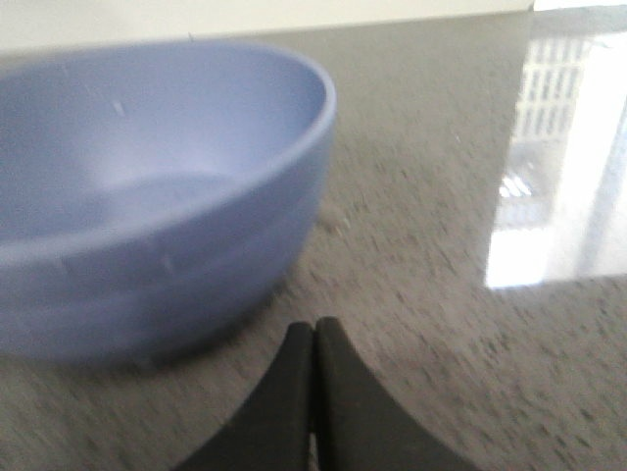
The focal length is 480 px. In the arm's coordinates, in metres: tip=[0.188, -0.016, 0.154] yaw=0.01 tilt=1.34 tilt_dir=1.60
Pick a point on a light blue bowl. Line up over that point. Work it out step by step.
Light blue bowl: pixel (164, 166)
Where the gripper would land: (330, 444)
Error right in the image ≈ -0.075 m
Error up in the image ≈ 0.133 m
Image right, in the arm's axes = (cos(yaw), sin(yaw)) = (cos(0.01), sin(0.01)) = (1.000, 0.010)
Image up, in the arm's axes = (-sin(yaw), cos(yaw)) = (-0.010, 1.000)
Move = error right · image right + error up · image up = -0.075 · (1.000, 0.010) + 0.133 · (-0.010, 1.000) = (-0.076, 0.132) m
Target = tip + move = (0.188, -0.016) + (-0.076, 0.132) = (0.112, 0.116) m
Length of the move = √((-0.076)² + 0.132²) = 0.152 m
Already lined up (within 0.02 m)? 0.152 ≥ 0.02, so no
